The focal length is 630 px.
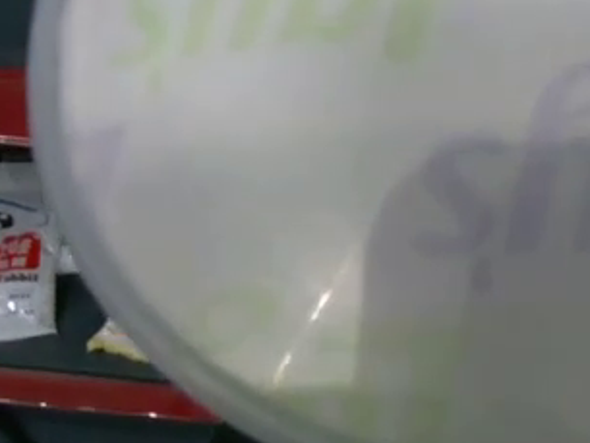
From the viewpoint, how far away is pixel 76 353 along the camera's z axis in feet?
2.369

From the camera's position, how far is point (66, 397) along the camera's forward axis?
0.729 m

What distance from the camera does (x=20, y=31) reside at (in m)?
0.376

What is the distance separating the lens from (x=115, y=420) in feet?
3.565
